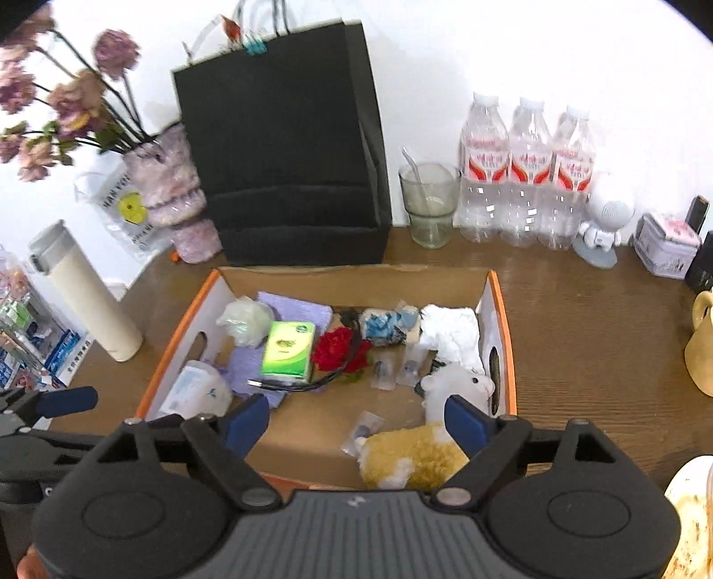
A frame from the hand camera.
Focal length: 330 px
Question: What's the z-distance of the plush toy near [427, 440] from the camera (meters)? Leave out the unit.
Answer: 0.233

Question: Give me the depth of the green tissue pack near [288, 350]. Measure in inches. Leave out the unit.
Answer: 13.4

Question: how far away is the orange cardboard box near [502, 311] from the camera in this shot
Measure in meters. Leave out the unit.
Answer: 0.281

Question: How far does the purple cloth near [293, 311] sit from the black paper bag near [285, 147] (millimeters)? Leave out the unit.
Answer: 203

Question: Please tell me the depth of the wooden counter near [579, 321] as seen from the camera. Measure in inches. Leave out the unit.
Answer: 13.7

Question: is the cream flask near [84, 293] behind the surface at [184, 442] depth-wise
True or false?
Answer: True.

